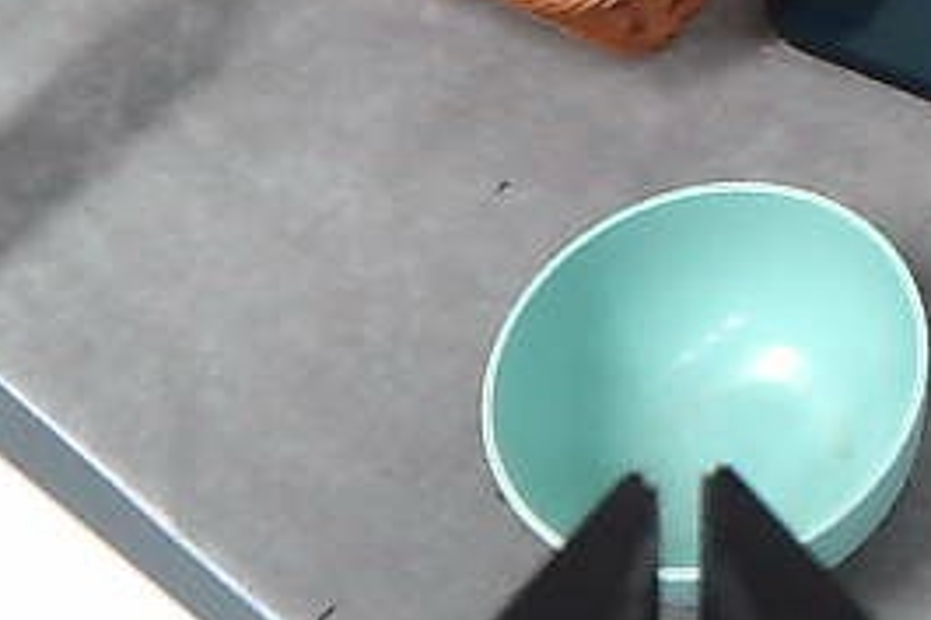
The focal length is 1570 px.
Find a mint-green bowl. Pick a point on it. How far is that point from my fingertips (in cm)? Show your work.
Where the fingertips would meet: pixel (684, 525), depth ≈ 12.3 cm
Mint-green bowl: pixel (726, 324), depth ≈ 46.1 cm
Forward = object depth - fingertip depth = 46.1 - 12.3 = 33.8 cm
Right of the fingertips ≈ 1.5 cm
Down from the fingertips ≈ 2.2 cm
Distance = √(forward² + right² + down²) = √(33.8² + 1.5² + 2.2²) = 33.9 cm
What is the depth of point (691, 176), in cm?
52.7
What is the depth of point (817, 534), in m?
0.38
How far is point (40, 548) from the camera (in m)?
0.50
